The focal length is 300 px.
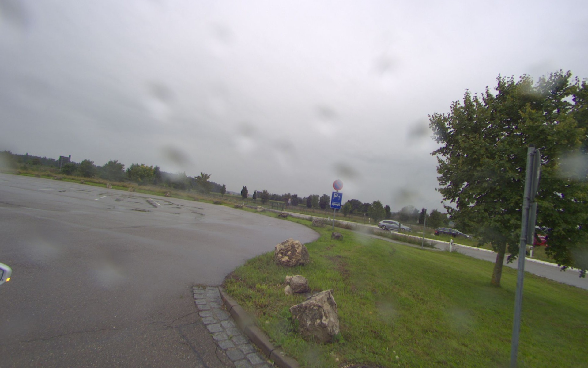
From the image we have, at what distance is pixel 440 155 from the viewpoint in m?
8.75

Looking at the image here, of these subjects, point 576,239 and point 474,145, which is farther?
point 474,145

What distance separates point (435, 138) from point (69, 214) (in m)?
11.4

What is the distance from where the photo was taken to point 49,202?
41.0 feet

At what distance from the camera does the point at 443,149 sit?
8.73 m

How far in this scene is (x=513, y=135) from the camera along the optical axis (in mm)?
7343

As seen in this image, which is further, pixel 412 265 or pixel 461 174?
pixel 412 265

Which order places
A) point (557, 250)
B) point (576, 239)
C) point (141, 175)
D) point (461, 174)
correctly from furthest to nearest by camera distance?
point (141, 175)
point (461, 174)
point (557, 250)
point (576, 239)

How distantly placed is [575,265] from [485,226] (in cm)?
265

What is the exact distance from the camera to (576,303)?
9.45 metres

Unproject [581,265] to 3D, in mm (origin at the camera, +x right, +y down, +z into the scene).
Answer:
(6784, 1672, 7159)

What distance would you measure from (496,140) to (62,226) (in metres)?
11.6

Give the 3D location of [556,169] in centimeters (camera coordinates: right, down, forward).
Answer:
(538, -45, 623)

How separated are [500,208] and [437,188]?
9.20 ft

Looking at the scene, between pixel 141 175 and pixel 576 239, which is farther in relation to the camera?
pixel 141 175

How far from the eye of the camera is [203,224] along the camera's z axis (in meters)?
12.4

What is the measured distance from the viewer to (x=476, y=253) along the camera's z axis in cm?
2546

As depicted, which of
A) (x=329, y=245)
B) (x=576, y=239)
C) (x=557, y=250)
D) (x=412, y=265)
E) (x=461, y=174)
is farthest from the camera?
(x=329, y=245)

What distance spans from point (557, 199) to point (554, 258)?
54.3 inches

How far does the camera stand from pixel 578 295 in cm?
1132

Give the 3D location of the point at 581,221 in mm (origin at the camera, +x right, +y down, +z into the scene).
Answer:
(5823, 564, 6146)

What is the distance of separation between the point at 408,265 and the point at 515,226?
2887 mm

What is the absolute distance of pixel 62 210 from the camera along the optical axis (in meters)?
10.6
